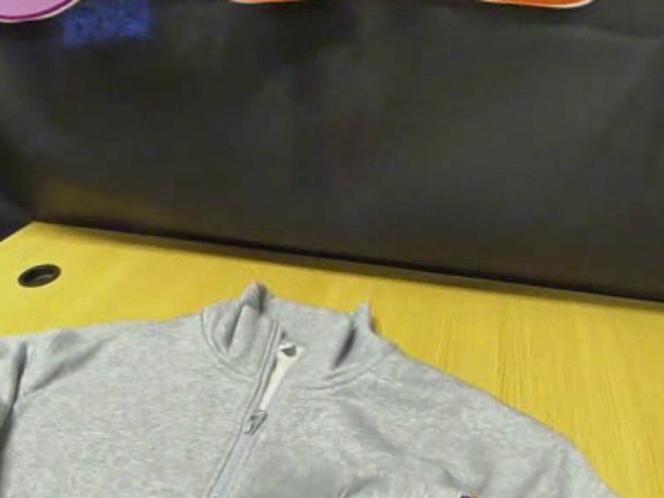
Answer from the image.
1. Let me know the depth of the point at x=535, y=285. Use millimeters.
583 mm
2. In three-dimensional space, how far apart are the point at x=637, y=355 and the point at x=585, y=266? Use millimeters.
128 mm
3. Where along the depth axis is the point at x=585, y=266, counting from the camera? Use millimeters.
550 mm
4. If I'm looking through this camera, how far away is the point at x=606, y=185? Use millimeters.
509 mm
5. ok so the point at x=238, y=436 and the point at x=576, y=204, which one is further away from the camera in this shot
the point at x=576, y=204
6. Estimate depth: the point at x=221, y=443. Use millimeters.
367 mm
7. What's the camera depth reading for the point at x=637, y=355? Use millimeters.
467 mm
